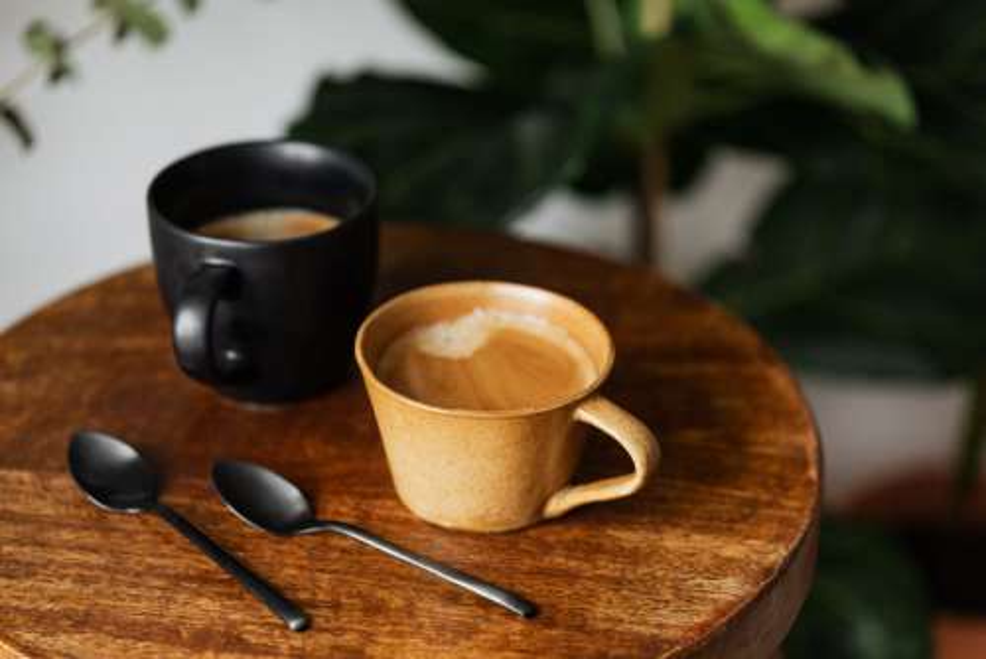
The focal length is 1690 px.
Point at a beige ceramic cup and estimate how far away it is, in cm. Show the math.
Pixel: (497, 440)
Edge pixels: (355, 346), (632, 492)
Span in the image = sqrt((632 - 355)^2 + (492 - 346)^2) = 313 px
Physical span ≈ 10.1 cm
Distance = focal length * physical span / span in the image = 1690 * 10.1 / 313 = 54.5 cm
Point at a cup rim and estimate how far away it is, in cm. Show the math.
Pixel: (484, 413)
Edge pixels: (353, 346), (614, 358)
Span in the image = sqrt((614 - 353)^2 + (358 - 346)^2) = 261 px
Physical span ≈ 8.5 cm
Distance = focal length * physical span / span in the image = 1690 * 8.5 / 261 = 55.0 cm
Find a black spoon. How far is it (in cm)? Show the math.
Pixel: (300, 519)
Edge pixels: (213, 476), (533, 610)
Span in the image = sqrt((533 - 213)^2 + (610 - 476)^2) = 347 px
Physical span ≈ 11.7 cm
Distance = focal length * physical span / span in the image = 1690 * 11.7 / 347 = 57.0 cm
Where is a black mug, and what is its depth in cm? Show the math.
Pixel: (265, 283)
Edge pixels: (259, 143), (271, 401)
Span in the image = sqrt((271 - 259)^2 + (401 - 143)^2) = 258 px
Physical span ≈ 9.1 cm
Distance = focal length * physical span / span in the image = 1690 * 9.1 / 258 = 59.6 cm
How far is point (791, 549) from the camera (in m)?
0.556
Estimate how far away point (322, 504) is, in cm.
57.6
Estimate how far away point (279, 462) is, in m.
0.597
